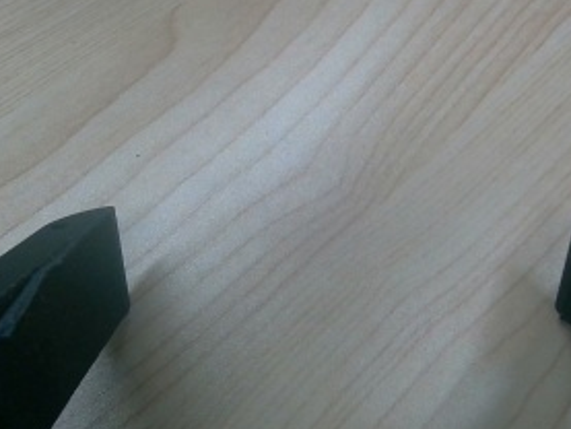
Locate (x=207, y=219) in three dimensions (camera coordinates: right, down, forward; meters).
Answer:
(-0.021, 0.001, 0.123)

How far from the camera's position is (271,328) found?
11.1 cm

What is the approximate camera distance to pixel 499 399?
10.2 centimetres

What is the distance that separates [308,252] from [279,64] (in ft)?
0.205

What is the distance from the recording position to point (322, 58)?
143mm

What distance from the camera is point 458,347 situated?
0.352ft

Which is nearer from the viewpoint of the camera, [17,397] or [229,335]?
[17,397]

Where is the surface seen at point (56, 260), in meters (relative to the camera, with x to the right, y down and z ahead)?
(-0.035, 0.007, 0.070)

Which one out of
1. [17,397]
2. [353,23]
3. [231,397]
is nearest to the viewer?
[17,397]

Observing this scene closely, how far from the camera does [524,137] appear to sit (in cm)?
13.0

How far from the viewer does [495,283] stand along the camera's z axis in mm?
113

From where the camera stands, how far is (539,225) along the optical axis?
119mm

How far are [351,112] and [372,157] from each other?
16 millimetres

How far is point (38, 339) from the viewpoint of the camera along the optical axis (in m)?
0.066

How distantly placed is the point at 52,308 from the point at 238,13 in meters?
0.118

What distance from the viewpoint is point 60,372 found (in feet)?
0.236

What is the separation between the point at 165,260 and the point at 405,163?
0.071 metres

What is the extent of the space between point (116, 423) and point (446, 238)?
94 mm

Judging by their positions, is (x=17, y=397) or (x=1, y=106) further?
(x=1, y=106)

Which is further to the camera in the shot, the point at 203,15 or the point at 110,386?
the point at 203,15

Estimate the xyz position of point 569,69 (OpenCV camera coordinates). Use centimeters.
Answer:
(9.1, -4.6, 13.9)

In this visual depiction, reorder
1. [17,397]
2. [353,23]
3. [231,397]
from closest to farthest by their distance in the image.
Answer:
[17,397]
[231,397]
[353,23]

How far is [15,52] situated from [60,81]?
0.81 inches
